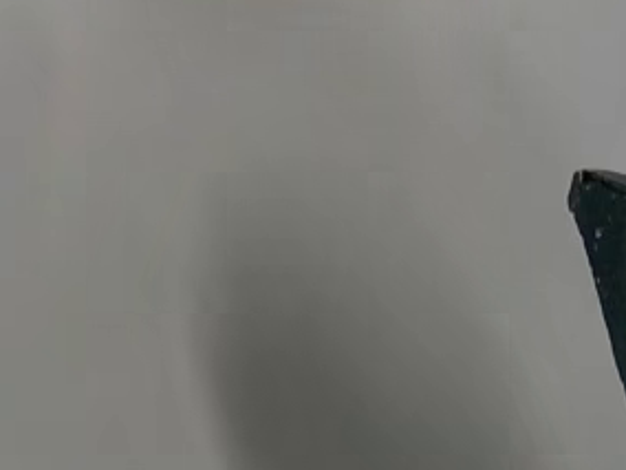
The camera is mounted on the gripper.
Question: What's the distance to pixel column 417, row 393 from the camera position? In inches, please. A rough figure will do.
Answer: 5 inches.

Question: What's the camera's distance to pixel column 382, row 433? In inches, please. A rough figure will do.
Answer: 5 inches.

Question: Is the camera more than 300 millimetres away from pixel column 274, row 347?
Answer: No.

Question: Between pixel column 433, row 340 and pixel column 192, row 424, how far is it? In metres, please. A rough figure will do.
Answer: 0.04 metres.

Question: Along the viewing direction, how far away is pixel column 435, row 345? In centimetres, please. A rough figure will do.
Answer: 13 centimetres.

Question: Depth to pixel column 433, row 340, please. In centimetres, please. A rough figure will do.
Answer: 13 centimetres.

